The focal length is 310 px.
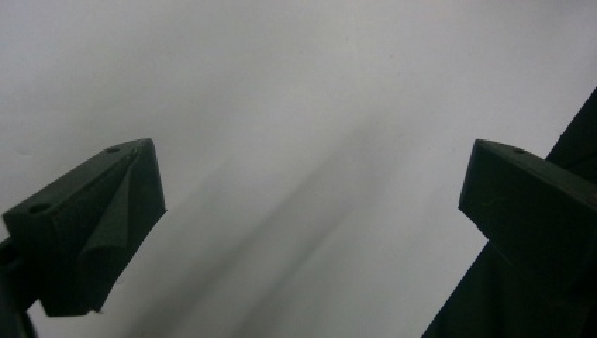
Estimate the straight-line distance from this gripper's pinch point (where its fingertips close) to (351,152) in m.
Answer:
0.037

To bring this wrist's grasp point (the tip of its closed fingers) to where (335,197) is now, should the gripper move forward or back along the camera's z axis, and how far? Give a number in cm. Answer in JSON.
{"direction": "forward", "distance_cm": 2.8}

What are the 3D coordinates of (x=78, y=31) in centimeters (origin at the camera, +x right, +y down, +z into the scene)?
(-8.3, -5.2, 11.3)

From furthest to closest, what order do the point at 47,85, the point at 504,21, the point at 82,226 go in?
the point at 504,21 → the point at 47,85 → the point at 82,226

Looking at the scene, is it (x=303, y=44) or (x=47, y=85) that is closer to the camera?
(x=47, y=85)

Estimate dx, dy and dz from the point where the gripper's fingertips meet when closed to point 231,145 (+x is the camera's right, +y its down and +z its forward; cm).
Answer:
(-3.2, -0.5, 1.7)

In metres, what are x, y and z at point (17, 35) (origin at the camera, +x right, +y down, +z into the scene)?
(-0.100, -0.047, 0.108)

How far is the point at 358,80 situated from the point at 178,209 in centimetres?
9.7

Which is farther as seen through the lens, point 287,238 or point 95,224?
point 287,238

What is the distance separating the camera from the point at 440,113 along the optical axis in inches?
6.04

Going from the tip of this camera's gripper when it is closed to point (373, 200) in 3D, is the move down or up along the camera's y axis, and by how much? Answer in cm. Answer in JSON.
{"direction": "down", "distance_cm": 1.9}

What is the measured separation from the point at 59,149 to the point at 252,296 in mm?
90

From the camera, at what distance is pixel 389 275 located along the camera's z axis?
140mm

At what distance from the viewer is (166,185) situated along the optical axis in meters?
0.118

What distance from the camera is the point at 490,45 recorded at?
0.165m

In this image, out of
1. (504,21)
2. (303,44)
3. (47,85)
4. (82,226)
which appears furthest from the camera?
(504,21)

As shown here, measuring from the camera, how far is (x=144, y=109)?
0.117 metres

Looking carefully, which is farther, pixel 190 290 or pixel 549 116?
pixel 549 116

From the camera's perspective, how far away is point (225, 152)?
0.124 m

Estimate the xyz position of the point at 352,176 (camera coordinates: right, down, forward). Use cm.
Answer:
(2.4, 0.3, 13.8)

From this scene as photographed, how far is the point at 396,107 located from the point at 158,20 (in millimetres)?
110

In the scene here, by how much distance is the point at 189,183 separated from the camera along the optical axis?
0.393ft

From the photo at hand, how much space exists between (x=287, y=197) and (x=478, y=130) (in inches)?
4.23

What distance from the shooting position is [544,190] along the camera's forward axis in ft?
0.215

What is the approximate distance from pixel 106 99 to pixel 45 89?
2.0cm

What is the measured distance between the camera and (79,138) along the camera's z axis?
0.364ft

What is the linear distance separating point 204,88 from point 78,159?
5.3 cm
